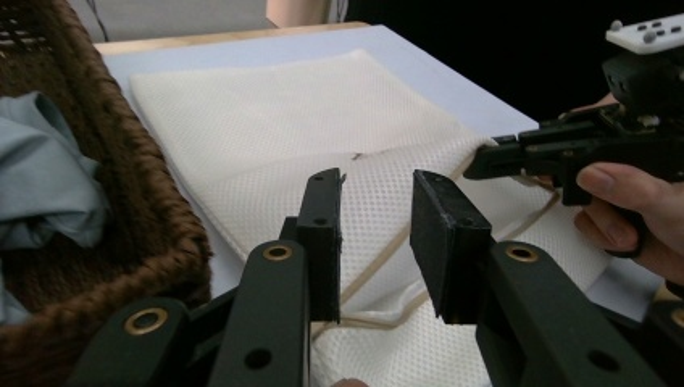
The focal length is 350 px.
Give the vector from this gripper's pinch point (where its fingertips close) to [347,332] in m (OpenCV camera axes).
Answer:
(-0.007, 0.083, 0.102)

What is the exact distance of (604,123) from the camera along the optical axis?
0.237 meters

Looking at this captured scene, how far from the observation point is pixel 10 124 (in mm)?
180

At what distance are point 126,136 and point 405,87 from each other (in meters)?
0.370

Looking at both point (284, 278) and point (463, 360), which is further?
point (463, 360)

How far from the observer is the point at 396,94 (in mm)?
424

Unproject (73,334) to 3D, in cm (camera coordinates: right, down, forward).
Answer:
(-6.3, 3.3, 8.2)

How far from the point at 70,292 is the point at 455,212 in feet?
0.715

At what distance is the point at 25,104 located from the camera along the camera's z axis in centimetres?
23.0

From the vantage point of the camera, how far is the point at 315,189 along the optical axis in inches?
3.79

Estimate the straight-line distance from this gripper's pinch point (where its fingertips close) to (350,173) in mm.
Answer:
122

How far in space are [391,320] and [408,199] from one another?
0.252 feet

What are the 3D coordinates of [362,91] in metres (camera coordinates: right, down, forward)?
(0.024, -0.121, 0.412)

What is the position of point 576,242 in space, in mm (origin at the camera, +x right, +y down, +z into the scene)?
(192, 40, 284)

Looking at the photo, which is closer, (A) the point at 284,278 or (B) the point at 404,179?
(A) the point at 284,278

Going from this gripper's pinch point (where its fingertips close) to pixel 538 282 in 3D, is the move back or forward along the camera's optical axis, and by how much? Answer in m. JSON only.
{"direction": "back", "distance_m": 0.048}

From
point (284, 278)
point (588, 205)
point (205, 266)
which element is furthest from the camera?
point (588, 205)

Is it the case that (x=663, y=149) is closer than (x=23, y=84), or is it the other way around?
(x=663, y=149)

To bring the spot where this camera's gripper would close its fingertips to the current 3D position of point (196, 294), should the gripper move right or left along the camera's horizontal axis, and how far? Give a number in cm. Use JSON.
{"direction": "left", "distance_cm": 5.4}

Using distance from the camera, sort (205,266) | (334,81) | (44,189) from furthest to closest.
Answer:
(334,81) > (44,189) > (205,266)

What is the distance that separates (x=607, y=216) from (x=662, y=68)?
99 mm

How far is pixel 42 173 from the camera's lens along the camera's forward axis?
6.96 inches

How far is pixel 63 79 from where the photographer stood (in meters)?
0.311

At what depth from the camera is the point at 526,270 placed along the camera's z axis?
0.222 ft

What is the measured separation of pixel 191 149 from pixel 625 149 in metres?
0.311

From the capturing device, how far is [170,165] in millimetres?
282

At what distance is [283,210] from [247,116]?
14.0 cm
